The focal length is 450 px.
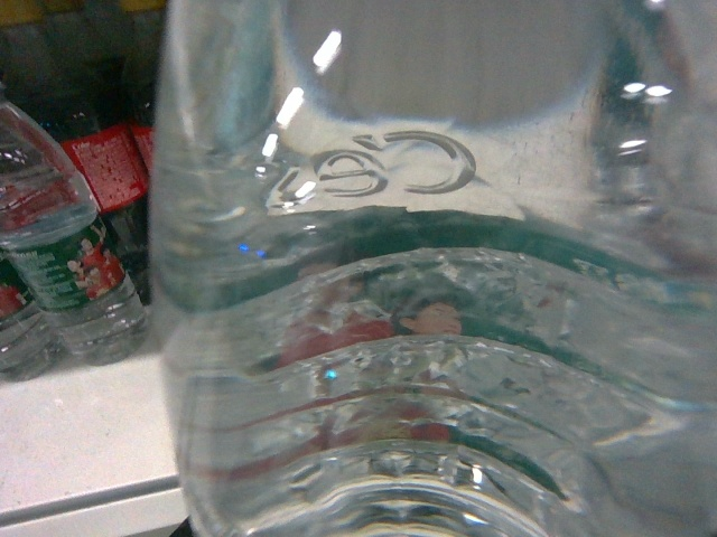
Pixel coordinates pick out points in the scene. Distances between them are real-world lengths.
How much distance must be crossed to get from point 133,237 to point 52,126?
0.10m

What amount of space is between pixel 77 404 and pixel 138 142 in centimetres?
20.2

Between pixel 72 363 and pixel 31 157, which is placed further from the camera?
pixel 72 363

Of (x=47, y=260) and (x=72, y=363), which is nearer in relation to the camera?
(x=47, y=260)

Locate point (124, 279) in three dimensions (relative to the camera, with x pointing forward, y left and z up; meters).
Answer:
(0.349, 0.188, 0.001)

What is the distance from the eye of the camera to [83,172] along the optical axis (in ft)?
1.08

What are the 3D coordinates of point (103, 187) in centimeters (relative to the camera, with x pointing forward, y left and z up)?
(34.2, 20.1, 7.2)

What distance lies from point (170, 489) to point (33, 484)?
8.8cm

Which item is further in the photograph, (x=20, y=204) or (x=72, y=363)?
(x=72, y=363)

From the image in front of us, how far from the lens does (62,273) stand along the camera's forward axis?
306mm

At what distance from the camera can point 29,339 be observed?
0.34 m

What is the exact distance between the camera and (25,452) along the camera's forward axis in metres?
0.30

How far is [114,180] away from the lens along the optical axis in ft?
1.14

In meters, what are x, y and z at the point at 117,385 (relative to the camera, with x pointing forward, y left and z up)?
(0.344, 0.191, -0.081)

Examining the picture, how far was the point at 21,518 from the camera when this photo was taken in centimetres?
27.1

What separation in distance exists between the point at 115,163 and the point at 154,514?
0.25 metres

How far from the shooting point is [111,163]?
0.34 m

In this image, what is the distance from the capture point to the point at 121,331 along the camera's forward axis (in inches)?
14.02

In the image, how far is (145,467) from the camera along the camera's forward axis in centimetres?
28.9

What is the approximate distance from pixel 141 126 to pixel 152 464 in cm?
24.0

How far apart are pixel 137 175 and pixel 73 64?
0.276 ft
